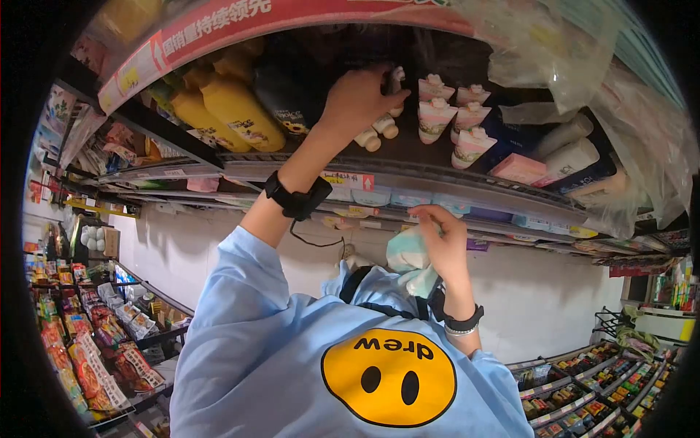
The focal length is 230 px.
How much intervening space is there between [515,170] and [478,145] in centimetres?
7.2

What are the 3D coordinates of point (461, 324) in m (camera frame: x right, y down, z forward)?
(0.150, 0.154, 0.304)

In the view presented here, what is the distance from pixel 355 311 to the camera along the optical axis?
0.36m

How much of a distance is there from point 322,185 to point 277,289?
155 millimetres

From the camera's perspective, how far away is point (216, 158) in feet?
1.23

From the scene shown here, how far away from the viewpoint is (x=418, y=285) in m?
0.33

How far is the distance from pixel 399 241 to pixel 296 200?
0.484 feet

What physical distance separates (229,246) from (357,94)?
246 mm

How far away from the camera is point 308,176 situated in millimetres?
257

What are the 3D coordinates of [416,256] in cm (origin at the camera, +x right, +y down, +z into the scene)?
(7.0, 4.2, 30.3)

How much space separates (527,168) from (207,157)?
1.886ft

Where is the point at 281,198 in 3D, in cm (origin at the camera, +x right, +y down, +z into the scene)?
(-9.9, -3.3, 25.1)

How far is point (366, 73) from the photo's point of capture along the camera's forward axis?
0.22 meters

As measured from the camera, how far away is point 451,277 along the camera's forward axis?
0.936ft

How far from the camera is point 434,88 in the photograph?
25.4cm

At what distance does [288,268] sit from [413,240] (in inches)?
62.00

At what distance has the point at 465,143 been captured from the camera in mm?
273

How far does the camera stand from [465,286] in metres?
0.29
